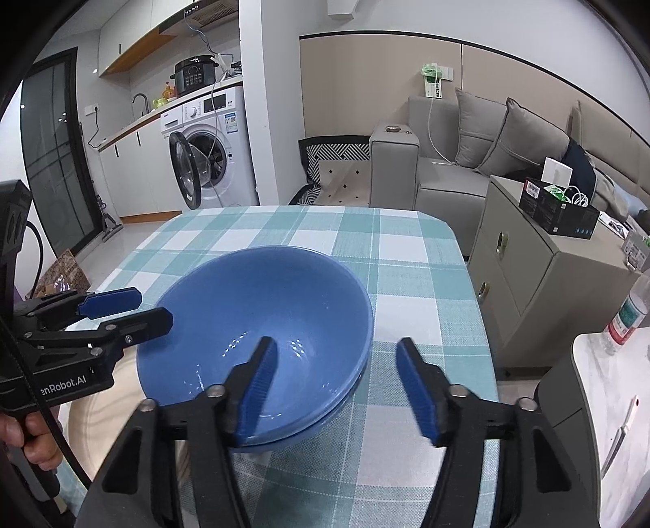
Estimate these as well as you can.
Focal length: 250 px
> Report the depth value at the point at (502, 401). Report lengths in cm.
Close to 56.4 cm.
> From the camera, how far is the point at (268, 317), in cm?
About 22.1 cm.
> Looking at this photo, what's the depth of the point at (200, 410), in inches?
Close to 2.4 in.
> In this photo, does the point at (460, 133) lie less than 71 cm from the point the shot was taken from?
no
